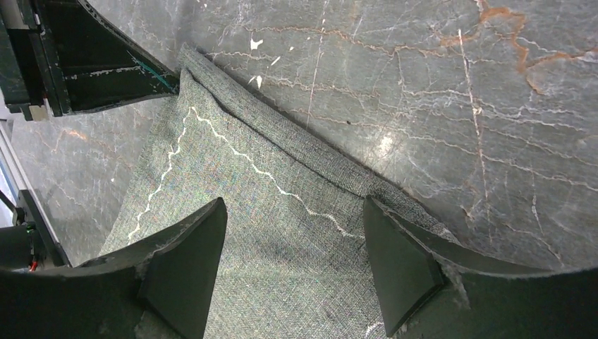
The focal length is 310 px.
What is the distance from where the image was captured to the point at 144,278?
0.070m

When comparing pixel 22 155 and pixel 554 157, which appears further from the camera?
pixel 22 155

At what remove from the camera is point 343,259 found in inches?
6.42

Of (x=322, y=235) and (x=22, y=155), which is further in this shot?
(x=22, y=155)

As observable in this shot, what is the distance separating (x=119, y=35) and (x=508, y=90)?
217 mm

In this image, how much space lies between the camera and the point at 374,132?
0.154 meters

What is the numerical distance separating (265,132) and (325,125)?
0.040 m

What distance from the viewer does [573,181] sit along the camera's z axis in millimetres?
111

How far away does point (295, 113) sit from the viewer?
18.2 cm

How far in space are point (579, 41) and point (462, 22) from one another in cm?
4.1

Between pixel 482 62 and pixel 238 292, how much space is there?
19.4 cm

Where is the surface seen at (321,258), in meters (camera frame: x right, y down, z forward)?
(0.013, 0.049, 0.168)

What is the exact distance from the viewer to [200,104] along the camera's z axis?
21.9 centimetres

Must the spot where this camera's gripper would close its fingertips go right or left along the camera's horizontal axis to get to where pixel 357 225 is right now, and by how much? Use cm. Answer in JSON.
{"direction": "right", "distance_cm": 3.3}

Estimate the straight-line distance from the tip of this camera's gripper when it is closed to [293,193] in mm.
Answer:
27

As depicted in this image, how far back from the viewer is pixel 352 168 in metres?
0.159

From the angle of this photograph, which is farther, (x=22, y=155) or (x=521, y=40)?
(x=22, y=155)

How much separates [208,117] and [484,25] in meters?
0.168

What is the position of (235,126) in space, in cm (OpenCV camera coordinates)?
(-4.1, -2.9, 20.1)

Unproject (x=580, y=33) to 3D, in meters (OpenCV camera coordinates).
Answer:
(0.102, -0.049, 0.109)

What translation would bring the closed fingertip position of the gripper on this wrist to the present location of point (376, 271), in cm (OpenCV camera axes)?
(3.4, 2.4, -2.5)

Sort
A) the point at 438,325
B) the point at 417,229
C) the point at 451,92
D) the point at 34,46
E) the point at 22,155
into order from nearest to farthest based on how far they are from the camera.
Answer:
the point at 438,325
the point at 417,229
the point at 451,92
the point at 34,46
the point at 22,155

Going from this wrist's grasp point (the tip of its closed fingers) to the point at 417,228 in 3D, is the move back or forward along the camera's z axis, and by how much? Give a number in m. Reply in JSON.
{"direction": "back", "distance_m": 0.046}

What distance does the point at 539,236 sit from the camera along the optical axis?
117 mm

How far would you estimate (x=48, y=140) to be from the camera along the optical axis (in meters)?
0.437

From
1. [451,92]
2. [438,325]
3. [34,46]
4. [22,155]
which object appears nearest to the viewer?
[438,325]
